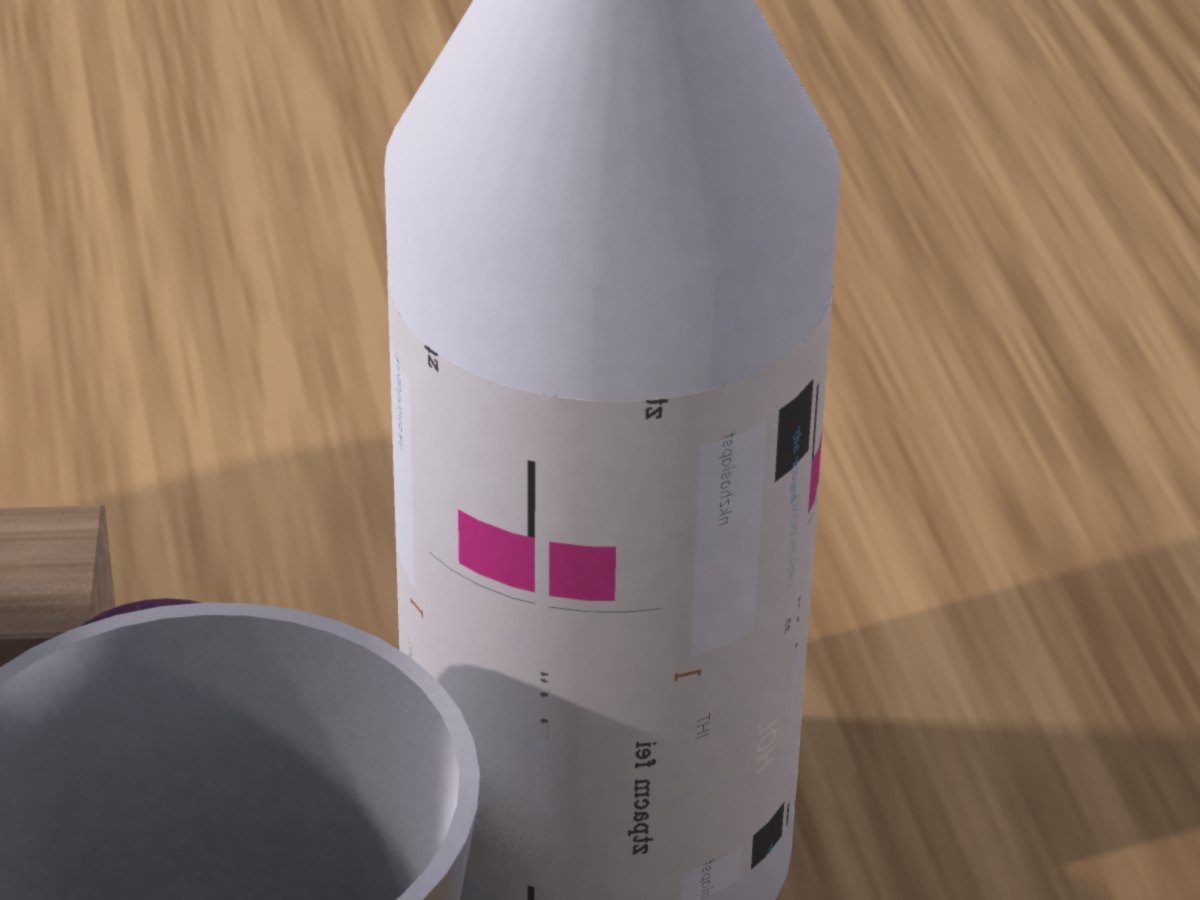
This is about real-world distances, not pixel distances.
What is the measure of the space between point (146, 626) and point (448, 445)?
0.05 meters

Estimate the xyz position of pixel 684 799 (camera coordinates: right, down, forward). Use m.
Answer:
(0.014, 0.058, 0.508)

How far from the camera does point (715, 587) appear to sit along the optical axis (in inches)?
19.01

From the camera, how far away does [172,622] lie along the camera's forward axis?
47.5cm

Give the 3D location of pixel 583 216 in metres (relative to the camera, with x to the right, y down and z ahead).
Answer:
(-0.002, -0.034, 0.442)

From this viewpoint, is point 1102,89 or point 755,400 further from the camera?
point 1102,89

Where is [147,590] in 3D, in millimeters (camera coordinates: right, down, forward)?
(-90, 28, 612)

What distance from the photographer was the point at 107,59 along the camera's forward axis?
78.0cm

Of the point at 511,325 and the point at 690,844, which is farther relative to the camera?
the point at 690,844

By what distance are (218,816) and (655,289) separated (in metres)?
0.12

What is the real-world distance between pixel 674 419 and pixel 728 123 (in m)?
0.05

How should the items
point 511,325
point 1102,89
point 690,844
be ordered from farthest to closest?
point 1102,89 > point 690,844 > point 511,325

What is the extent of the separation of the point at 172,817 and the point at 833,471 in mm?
202

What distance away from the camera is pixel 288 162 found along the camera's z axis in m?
0.74

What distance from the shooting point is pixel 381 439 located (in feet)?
2.14

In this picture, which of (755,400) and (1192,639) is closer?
(755,400)

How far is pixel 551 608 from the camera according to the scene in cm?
48.1

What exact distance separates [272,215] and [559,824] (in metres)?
0.25

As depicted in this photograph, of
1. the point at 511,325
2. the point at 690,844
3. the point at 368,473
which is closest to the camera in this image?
the point at 511,325

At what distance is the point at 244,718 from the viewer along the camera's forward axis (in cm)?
48.5

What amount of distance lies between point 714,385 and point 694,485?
0.060 feet

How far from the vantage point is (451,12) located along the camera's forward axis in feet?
2.63

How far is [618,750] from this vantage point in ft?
1.63
